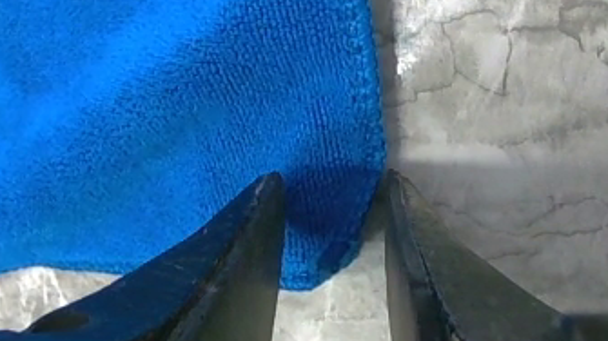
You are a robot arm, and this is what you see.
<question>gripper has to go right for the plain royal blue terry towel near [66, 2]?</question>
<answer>Nope</answer>
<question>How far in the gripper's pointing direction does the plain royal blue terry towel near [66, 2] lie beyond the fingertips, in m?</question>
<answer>Approximately 0.043 metres.</answer>
